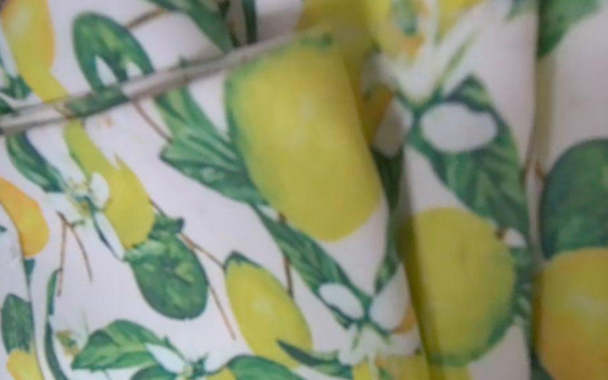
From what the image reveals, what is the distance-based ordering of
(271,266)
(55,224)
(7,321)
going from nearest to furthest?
(271,266)
(55,224)
(7,321)

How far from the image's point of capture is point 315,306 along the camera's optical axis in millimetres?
74

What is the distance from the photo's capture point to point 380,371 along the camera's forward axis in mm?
66

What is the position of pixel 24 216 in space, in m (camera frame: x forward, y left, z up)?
(0.115, 0.062, -0.007)

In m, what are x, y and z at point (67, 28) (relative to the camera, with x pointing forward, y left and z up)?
(0.087, 0.038, 0.024)

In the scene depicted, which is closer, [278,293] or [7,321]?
[278,293]

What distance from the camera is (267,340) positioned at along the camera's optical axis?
0.276 feet

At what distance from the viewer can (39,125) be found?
9.9 cm

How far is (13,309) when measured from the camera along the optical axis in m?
0.128

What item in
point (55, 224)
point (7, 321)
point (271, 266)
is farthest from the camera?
point (7, 321)

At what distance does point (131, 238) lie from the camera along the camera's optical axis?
97mm

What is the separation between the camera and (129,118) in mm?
82

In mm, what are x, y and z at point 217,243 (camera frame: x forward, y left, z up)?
(84, 15, -10)

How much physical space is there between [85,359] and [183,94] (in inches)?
2.90

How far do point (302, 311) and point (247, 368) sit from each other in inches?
0.85

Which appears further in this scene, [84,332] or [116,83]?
[84,332]

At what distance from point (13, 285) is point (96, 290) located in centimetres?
3.3

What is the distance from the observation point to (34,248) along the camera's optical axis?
0.382 feet

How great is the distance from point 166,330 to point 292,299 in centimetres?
3.6

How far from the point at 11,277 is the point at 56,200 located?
3.4 cm

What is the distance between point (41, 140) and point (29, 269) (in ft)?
0.123

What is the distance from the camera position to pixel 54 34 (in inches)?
3.50
